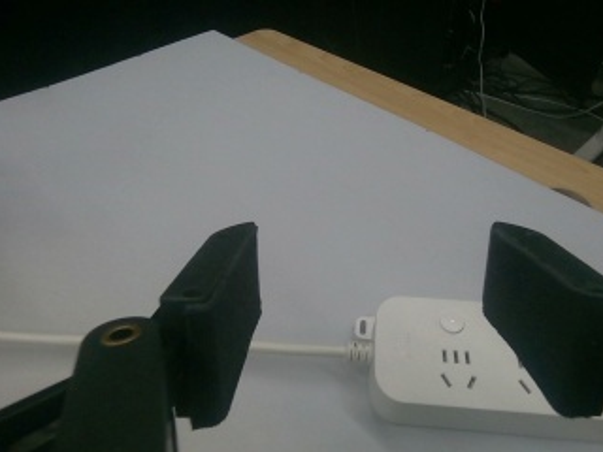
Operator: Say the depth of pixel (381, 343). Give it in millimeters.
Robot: Around 232 millimeters.
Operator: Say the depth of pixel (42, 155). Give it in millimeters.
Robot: Around 430 millimeters.
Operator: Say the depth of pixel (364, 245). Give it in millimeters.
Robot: Around 327 millimeters.
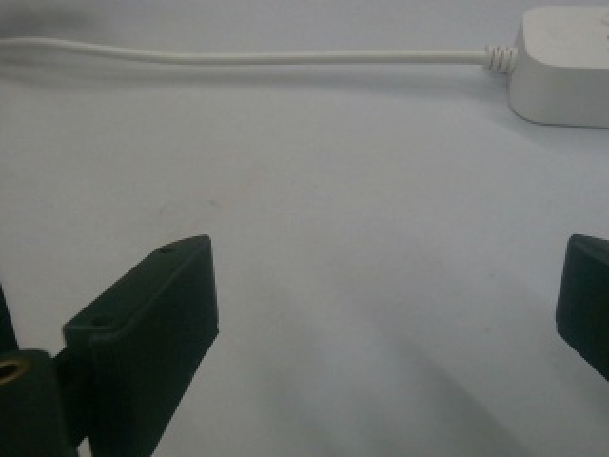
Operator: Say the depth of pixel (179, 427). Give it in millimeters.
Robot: Around 124 millimeters.
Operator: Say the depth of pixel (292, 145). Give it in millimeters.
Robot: Around 209 millimeters.
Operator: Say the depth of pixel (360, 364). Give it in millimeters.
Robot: Around 129 millimeters.
